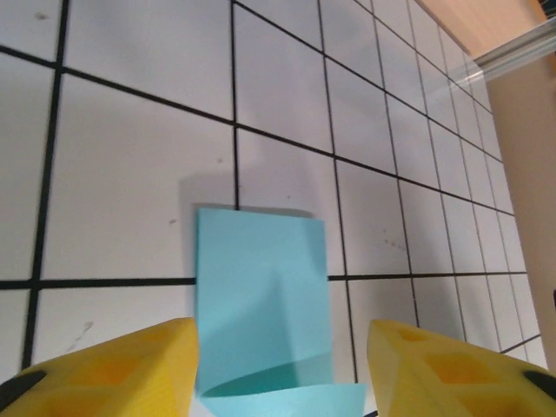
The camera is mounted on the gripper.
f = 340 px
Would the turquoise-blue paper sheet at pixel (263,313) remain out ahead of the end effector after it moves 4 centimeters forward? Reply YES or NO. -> YES
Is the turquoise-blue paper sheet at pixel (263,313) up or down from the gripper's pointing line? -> To aim directly at the turquoise-blue paper sheet at pixel (263,313), the end effector must shift, in its own frame, down.
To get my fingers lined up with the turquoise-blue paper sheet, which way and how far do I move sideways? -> Measured left/right from the fingertips, the turquoise-blue paper sheet sits 1.0 centimeters left.
